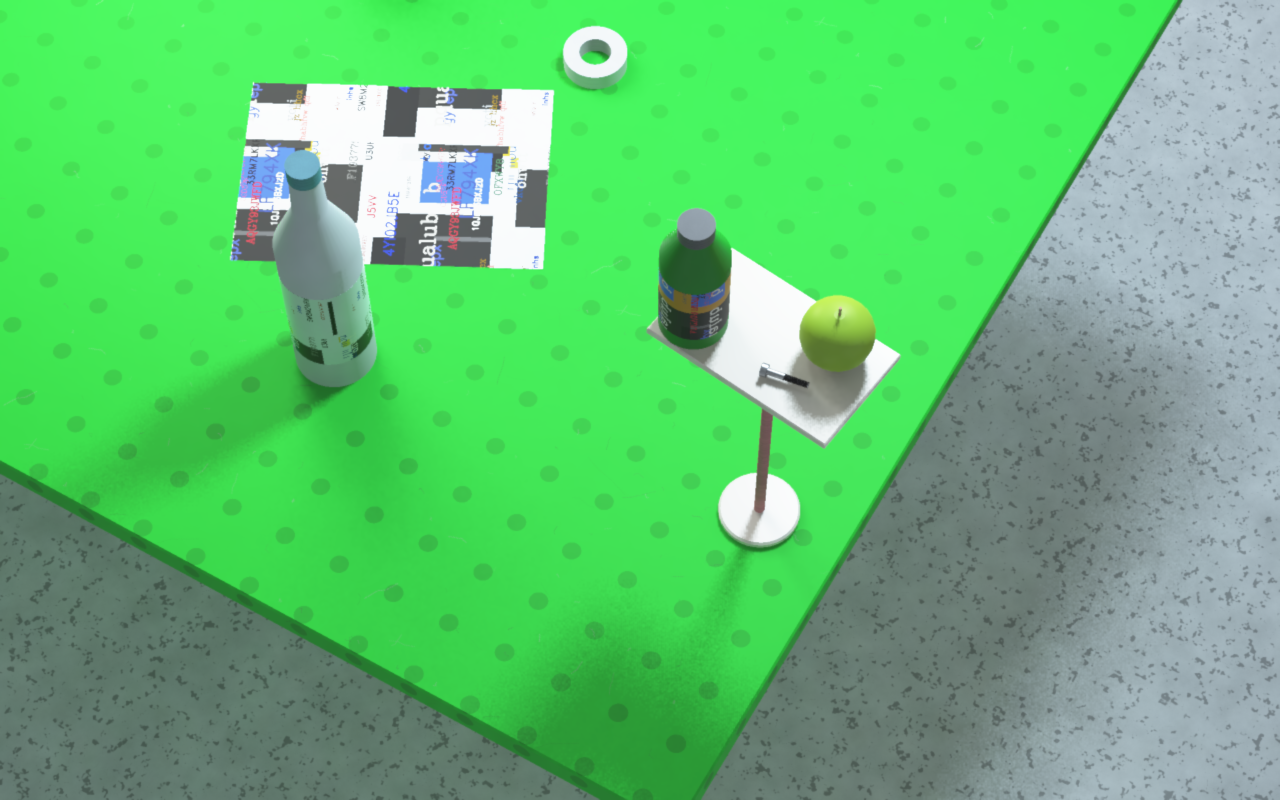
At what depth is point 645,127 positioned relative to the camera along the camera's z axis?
8.763 feet

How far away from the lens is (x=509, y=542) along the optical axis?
2440 mm

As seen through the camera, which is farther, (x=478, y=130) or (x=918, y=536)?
(x=918, y=536)

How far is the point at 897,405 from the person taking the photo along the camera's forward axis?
2.512m

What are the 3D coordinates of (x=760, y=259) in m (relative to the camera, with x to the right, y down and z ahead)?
(0.114, -0.133, 2.593)

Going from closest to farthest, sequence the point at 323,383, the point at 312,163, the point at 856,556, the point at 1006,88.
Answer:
the point at 312,163 → the point at 323,383 → the point at 1006,88 → the point at 856,556

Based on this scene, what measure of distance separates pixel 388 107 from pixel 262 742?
37.14 inches

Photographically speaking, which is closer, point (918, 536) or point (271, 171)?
point (271, 171)

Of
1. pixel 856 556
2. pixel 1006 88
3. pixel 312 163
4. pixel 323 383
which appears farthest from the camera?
pixel 856 556

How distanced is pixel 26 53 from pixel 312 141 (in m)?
0.310

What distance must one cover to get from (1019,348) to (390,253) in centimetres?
121.6

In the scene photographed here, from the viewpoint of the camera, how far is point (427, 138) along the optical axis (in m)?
2.664

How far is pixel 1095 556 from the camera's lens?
341.0 cm

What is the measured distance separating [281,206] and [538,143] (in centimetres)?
25.7

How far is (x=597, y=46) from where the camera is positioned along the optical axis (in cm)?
271.2

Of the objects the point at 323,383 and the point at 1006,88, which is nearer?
the point at 323,383

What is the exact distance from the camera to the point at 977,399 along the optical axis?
3524 millimetres

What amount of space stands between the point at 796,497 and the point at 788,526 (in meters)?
0.031

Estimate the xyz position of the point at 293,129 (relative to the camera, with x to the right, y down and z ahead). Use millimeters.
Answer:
(-339, -264, 2669)

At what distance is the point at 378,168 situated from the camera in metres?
2.645

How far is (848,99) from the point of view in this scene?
8.820 feet

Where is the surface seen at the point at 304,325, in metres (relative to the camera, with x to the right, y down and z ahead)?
(-0.299, -0.066, 2.436)

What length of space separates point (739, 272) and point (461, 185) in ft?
1.588
